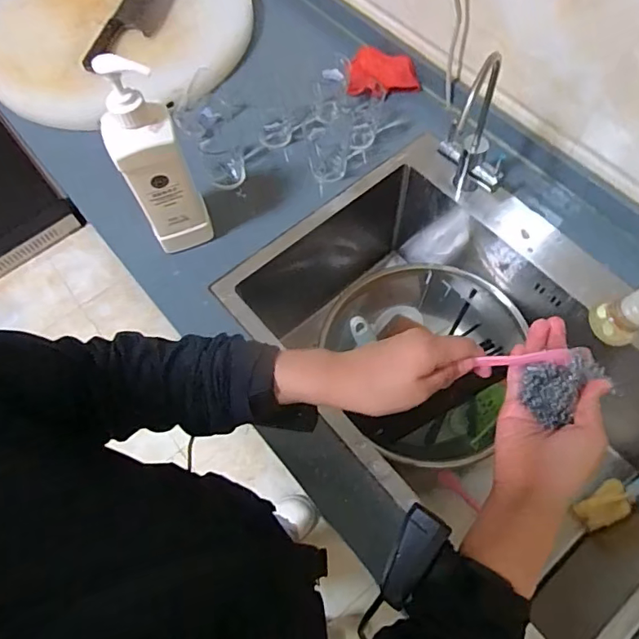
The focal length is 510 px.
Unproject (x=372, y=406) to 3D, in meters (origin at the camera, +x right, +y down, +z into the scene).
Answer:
(0.040, 0.066, 0.384)

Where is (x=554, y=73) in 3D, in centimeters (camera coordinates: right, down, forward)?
(32.5, -34.0, 70.6)

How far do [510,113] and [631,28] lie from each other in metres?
0.19

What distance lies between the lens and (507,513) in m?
0.36

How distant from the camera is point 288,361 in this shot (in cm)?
39.3

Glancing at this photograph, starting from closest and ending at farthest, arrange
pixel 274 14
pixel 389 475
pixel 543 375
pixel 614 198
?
pixel 543 375 < pixel 389 475 < pixel 614 198 < pixel 274 14

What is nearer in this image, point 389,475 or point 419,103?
point 389,475

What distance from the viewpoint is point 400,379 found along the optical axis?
37.5 cm

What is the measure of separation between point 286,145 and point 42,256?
1.23 m

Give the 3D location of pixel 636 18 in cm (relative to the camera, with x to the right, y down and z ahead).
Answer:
(36.9, -35.0, 59.5)

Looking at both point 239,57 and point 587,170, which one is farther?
point 239,57

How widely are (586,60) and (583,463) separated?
563 millimetres

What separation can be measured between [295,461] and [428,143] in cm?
55.5

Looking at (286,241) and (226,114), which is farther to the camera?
(226,114)

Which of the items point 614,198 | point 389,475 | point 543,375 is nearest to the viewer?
point 543,375

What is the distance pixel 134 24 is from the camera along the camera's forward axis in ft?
2.98

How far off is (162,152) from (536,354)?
45.5 centimetres

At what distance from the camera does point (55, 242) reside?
66.79 inches

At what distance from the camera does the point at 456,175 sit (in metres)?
0.78

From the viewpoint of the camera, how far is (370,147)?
0.83 metres

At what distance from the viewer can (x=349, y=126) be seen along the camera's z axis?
0.82 m

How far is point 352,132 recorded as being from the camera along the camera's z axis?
819 mm

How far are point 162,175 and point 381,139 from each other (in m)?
0.39
